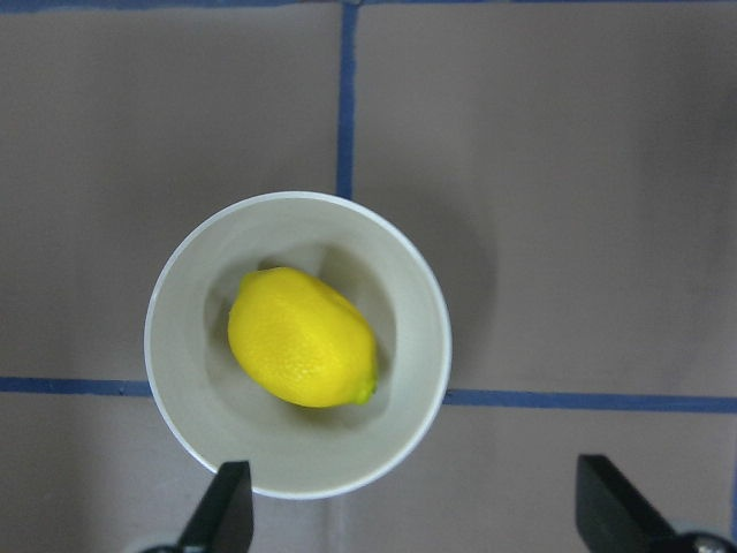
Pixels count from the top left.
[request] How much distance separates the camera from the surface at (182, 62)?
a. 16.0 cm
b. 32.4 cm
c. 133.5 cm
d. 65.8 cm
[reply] b
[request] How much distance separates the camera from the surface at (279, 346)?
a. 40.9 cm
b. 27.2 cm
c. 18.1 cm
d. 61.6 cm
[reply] b
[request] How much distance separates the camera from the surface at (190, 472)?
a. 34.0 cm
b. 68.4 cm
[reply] a
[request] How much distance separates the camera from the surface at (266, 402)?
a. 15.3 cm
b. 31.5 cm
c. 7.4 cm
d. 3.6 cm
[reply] b
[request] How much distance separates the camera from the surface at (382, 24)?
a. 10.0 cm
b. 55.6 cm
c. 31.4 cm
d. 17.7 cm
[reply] c
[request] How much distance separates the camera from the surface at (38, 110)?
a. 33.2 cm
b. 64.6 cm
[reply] a
